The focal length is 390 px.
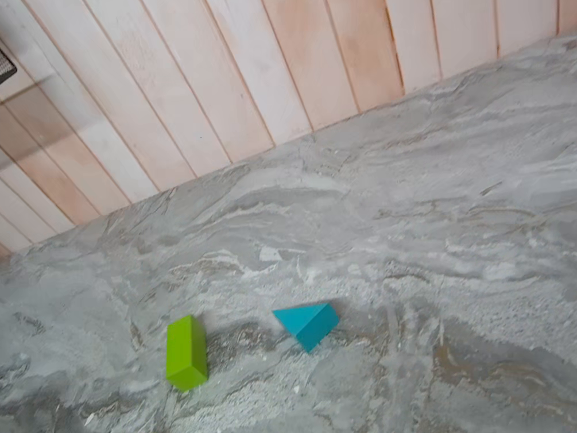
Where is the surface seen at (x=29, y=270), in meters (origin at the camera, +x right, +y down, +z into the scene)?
(-0.493, 0.099, 0.718)

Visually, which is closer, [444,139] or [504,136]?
[504,136]

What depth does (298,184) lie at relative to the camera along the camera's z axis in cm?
53.0

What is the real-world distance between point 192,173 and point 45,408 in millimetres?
379

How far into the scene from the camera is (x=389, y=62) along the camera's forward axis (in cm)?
52.9

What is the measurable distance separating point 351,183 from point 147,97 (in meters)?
0.34

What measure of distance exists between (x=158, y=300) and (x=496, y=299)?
0.38m

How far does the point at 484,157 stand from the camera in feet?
1.36

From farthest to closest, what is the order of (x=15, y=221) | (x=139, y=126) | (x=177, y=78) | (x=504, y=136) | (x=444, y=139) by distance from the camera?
(x=15, y=221) → (x=139, y=126) → (x=177, y=78) → (x=444, y=139) → (x=504, y=136)

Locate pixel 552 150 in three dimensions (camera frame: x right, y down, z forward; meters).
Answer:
(0.256, -0.058, 0.384)

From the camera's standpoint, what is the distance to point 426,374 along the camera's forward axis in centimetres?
28.7

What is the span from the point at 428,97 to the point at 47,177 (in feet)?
2.15

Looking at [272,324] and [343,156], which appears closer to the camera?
[272,324]

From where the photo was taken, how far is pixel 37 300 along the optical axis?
2.065 ft

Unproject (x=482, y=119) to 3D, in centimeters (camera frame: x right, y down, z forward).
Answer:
(22.4, -10.3, 45.8)

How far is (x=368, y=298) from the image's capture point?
35.7cm

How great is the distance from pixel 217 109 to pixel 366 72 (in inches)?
8.78

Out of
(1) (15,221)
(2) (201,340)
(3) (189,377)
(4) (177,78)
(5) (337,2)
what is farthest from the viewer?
(1) (15,221)

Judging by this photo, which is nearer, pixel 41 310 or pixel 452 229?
pixel 452 229

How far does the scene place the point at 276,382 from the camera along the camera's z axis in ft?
1.10

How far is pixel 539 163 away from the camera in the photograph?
379 mm

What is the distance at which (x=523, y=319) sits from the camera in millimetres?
286

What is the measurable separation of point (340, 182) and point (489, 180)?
17.0cm
